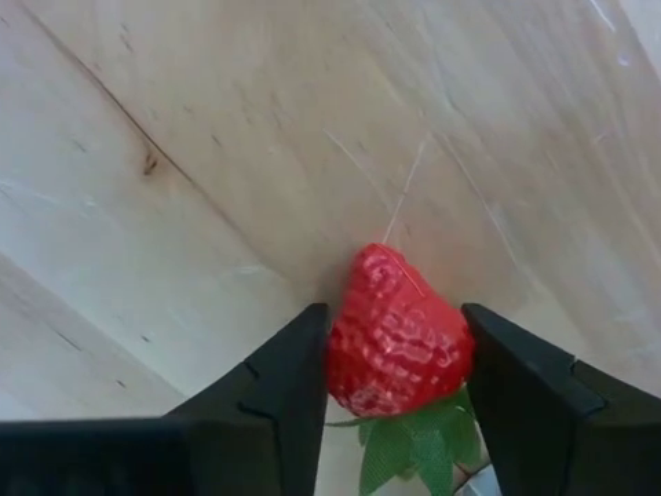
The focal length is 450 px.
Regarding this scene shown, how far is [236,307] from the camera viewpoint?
0.365ft

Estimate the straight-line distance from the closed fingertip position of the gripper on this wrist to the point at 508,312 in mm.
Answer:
27

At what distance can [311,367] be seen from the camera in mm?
78

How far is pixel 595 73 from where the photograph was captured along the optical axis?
89mm

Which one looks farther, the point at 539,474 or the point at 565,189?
the point at 565,189

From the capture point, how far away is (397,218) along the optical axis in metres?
0.102

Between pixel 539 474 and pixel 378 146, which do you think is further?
pixel 378 146

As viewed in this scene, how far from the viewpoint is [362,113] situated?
3.65 inches

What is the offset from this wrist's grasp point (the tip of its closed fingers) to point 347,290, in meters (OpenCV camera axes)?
(-0.014, -0.009, -0.010)

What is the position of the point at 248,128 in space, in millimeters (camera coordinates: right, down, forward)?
(-17, -25, 94)

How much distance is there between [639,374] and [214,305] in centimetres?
11.6

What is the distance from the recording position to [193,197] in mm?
100

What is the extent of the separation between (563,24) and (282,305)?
3.39 inches

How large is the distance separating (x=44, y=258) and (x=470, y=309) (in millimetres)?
98

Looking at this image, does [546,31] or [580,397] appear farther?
[546,31]

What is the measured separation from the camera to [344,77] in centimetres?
9.0

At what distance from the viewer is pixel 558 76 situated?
0.089m

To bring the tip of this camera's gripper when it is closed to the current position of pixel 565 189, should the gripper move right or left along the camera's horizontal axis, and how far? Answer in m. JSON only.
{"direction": "right", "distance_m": 0.035}

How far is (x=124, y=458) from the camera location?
0.117 feet

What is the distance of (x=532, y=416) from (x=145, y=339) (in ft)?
0.297

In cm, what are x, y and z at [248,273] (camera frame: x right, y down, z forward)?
(-1.9, 0.6, 10.8)

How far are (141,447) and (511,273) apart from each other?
0.306 ft

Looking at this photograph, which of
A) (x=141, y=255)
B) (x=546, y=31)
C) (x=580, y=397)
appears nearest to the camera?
(x=580, y=397)

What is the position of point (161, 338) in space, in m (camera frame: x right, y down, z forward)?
(-0.042, 0.023, 0.115)

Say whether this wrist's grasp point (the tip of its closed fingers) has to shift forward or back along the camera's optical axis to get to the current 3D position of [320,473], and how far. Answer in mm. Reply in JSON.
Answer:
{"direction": "forward", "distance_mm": 25}

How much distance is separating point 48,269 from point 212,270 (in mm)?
37

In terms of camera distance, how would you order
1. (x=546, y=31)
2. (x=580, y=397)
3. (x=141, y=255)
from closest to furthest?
(x=580, y=397) < (x=546, y=31) < (x=141, y=255)
